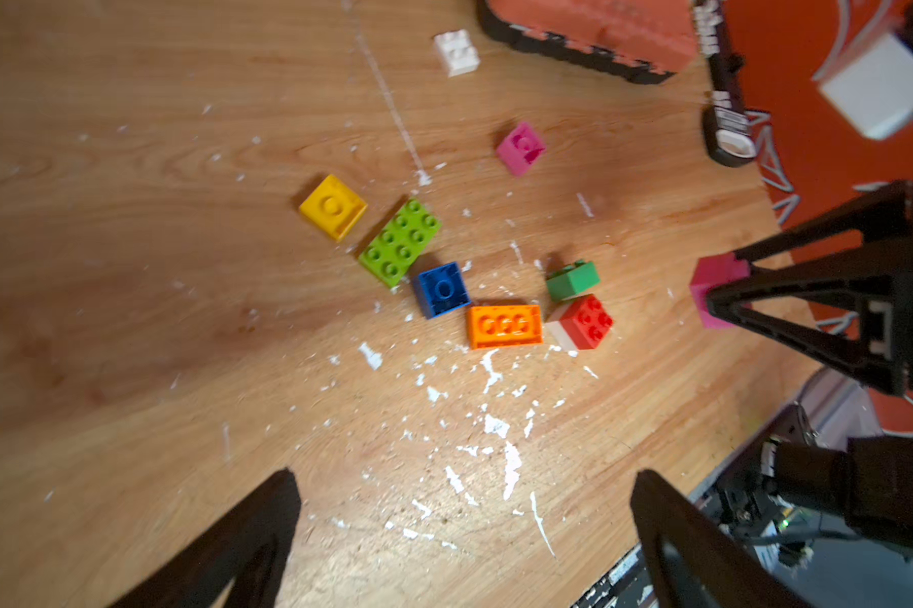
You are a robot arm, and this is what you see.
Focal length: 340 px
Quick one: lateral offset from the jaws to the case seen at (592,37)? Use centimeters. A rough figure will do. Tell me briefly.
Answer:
It comes to 13 centimeters right.
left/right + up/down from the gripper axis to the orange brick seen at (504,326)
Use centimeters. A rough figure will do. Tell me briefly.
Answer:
Go 3 centimeters right and 6 centimeters down.
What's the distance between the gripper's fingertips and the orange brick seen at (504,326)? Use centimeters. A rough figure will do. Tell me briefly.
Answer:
It measures 19 centimeters.
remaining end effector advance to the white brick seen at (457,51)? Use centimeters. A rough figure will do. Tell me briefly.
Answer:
Roughly 31 centimeters.
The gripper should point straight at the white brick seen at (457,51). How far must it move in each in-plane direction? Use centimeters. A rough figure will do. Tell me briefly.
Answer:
The move is 0 centimeters left and 13 centimeters up.
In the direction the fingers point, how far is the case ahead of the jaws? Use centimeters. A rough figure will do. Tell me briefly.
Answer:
That'd be 35 centimeters.
